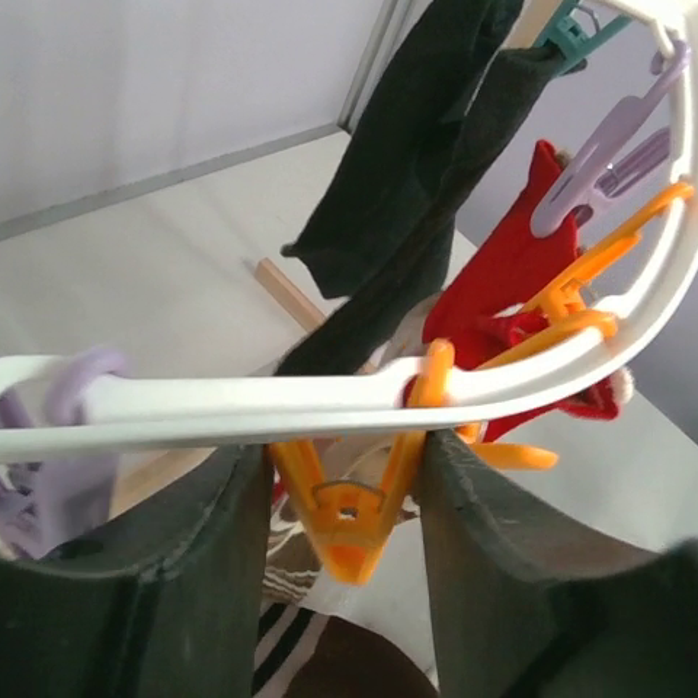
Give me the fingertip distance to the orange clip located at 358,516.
1.0 inches
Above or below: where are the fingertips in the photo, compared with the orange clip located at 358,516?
above
